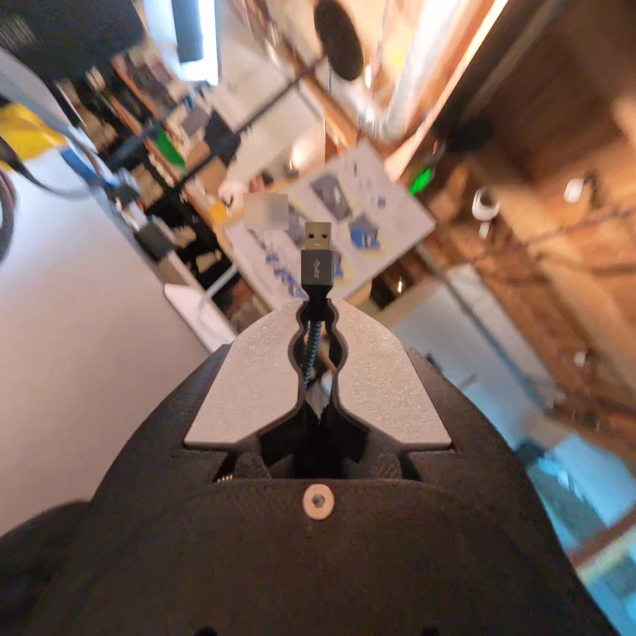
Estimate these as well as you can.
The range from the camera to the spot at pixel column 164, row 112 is 0.791 m.
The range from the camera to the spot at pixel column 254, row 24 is 4.018 m.
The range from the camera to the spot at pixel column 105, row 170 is 0.657 m.
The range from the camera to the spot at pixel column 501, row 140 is 2.762 m.
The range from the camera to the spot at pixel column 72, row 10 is 0.132 m.
